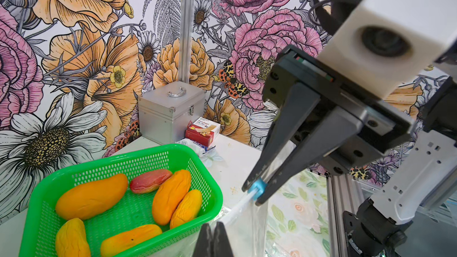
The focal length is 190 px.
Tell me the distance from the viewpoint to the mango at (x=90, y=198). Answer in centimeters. 44.6 centimeters
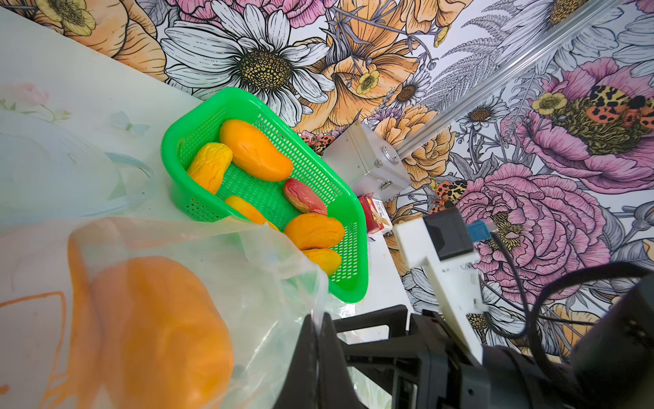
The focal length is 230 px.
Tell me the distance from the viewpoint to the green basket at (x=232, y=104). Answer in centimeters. 40.6 centimeters
